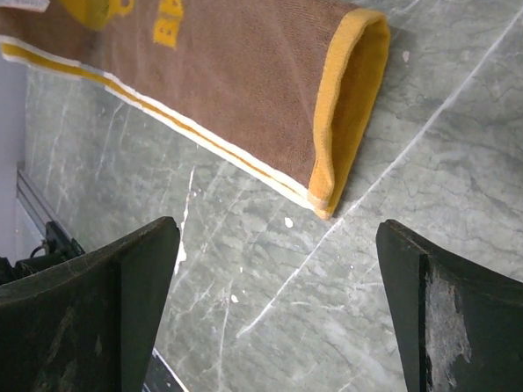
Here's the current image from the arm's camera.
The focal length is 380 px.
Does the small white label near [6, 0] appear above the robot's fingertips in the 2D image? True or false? True.
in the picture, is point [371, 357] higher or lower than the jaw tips Point [371, 357] is lower in the picture.
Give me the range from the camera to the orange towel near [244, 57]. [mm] 267 mm.
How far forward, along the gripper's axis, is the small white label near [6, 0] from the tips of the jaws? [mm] Approx. 282 mm.
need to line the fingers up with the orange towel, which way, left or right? The answer is left.
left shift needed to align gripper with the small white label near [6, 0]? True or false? true
